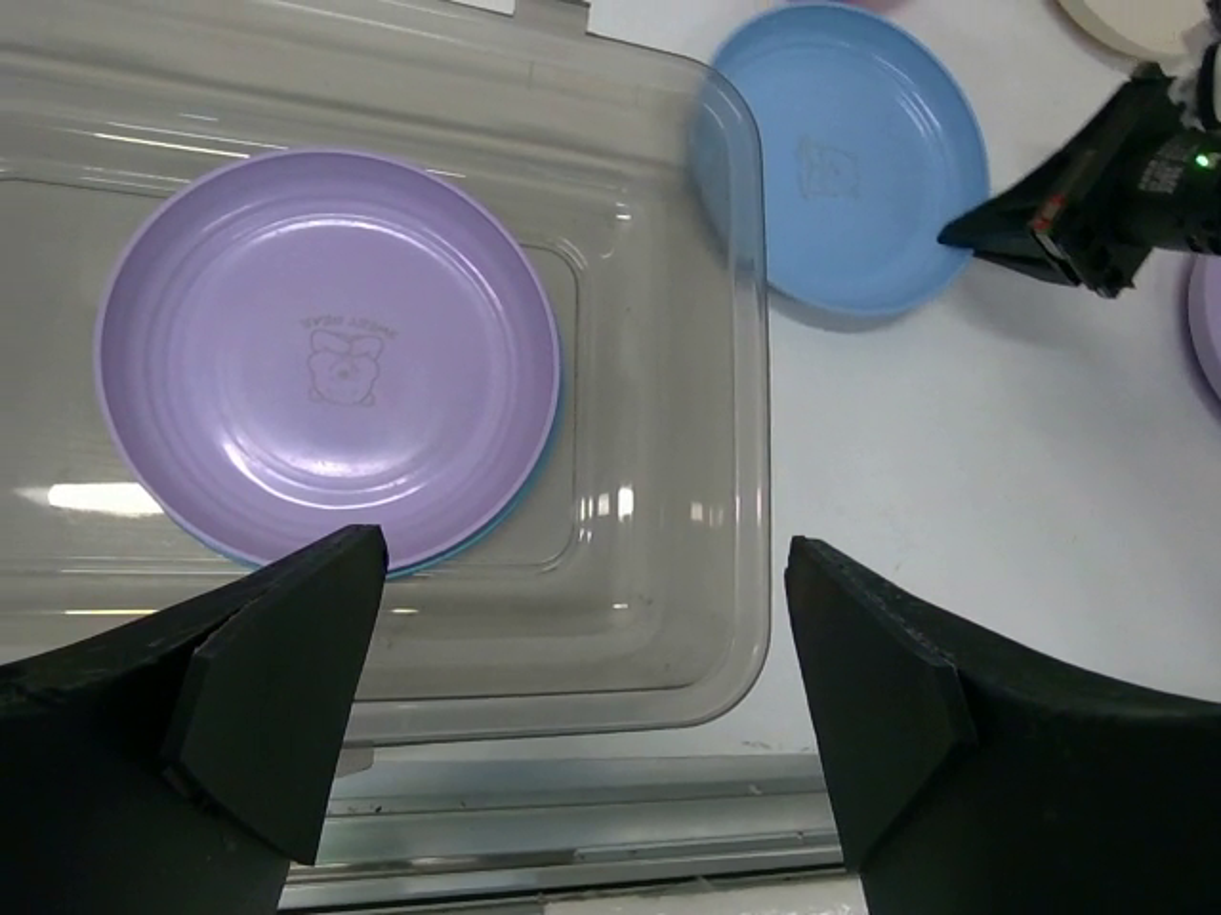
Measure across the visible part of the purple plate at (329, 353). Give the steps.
Physical size ~ 19.4 cm
Opposite edges: (98, 346), (559, 371)
Size in pixels = sqrt((559 - 98)**2 + (371 - 346)**2) = 462 px
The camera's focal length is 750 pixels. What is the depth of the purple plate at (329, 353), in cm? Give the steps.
Depth = focal length * physical size / size in pixels = 750 * 19.4 / 462 = 31.5 cm
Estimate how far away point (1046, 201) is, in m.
0.39
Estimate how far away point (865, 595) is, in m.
0.11
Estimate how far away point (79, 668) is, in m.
0.08
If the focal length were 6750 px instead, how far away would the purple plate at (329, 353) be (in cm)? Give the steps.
Depth = focal length * physical size / size in pixels = 6750 * 19.4 / 462 = 283.4 cm
